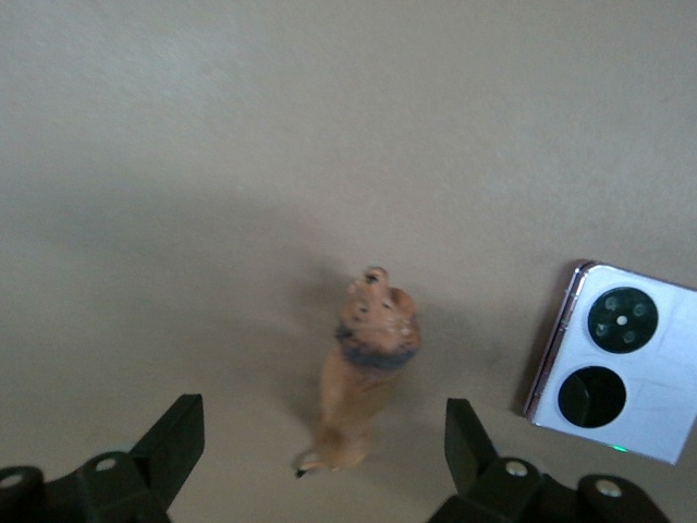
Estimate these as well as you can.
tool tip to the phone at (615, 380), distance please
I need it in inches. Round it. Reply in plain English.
Something like 6 inches.
